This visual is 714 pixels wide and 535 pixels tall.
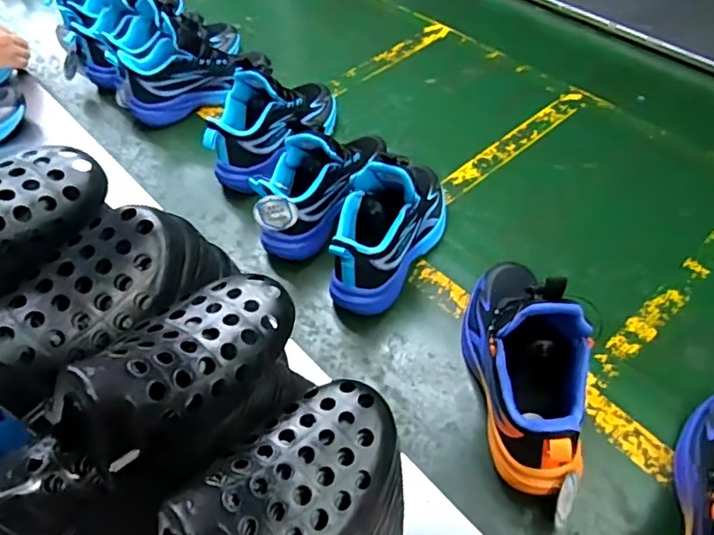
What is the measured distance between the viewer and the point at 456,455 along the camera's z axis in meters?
0.542

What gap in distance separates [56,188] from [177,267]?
9.7 cm

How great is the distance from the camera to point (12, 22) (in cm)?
124.5

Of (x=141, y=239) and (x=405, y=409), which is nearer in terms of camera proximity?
(x=141, y=239)

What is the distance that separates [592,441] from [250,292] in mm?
383

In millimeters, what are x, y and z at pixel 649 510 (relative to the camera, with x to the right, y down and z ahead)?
(268, 224, 508)

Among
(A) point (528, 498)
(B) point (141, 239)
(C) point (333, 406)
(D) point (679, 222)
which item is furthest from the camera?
(D) point (679, 222)

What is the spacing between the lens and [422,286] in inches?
26.93

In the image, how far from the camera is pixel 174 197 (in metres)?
0.828

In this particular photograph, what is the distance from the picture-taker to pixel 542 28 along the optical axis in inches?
42.55

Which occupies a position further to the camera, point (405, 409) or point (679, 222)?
point (679, 222)

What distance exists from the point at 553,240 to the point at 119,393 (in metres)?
0.573

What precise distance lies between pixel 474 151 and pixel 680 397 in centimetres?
44.1

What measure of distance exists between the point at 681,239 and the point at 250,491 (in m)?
0.633

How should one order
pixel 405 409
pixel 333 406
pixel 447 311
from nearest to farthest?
pixel 333 406 → pixel 405 409 → pixel 447 311

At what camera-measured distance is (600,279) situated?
0.676 m

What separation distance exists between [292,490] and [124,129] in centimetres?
81.7

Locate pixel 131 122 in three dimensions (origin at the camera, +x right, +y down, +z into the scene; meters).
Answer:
(-0.375, -0.241, 0.969)

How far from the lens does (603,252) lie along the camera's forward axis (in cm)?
69.9

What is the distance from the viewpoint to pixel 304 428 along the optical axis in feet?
1.096

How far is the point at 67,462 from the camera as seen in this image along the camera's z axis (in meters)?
0.300

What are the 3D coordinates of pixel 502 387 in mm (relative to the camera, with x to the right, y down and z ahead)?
(127, 105, 490)

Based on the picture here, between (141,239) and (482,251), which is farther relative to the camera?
(482,251)
